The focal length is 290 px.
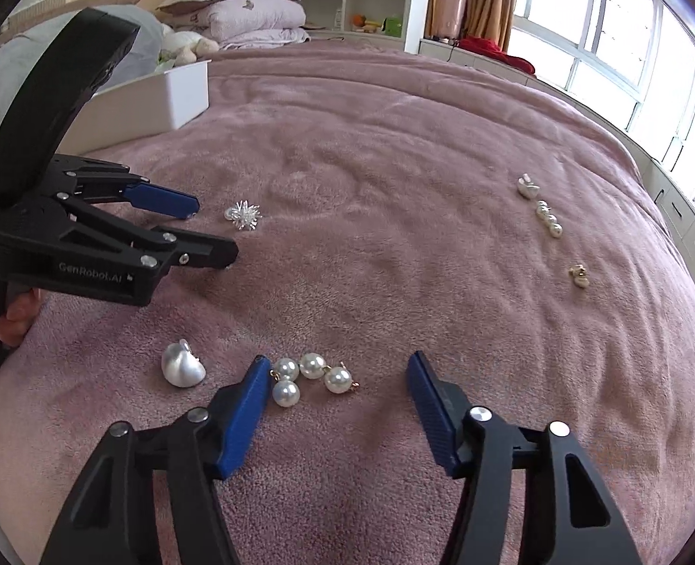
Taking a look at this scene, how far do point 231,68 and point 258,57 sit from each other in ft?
0.408

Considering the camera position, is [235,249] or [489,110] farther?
[489,110]

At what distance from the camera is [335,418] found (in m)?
0.108

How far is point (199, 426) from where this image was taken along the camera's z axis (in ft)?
0.205

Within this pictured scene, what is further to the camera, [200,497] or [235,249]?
[235,249]

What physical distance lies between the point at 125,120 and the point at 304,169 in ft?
1.127

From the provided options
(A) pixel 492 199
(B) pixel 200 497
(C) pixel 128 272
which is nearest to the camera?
(B) pixel 200 497

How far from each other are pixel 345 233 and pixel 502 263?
10.4 cm

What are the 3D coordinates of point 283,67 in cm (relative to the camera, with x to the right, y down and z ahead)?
(-14.6, -50.2, 51.3)

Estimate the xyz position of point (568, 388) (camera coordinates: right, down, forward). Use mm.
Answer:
(122, 58, 113)

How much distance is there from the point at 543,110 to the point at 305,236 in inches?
26.18

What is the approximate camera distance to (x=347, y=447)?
0.100 meters

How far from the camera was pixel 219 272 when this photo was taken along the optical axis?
0.150 metres

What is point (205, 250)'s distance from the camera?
132 mm

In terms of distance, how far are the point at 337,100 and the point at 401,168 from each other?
0.219m

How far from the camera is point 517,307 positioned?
0.477 feet

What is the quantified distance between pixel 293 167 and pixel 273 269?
0.111m

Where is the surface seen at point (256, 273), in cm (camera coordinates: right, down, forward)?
(-5.0, -0.5, 15.1)

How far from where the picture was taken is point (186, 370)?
0.348 feet

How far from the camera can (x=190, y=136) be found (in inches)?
10.63

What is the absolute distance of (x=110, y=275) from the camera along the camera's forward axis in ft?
0.257

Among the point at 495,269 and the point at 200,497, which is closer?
the point at 200,497

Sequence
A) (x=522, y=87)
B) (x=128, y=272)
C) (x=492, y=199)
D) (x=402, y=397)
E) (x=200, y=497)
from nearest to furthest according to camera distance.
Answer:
(x=200, y=497), (x=128, y=272), (x=402, y=397), (x=492, y=199), (x=522, y=87)
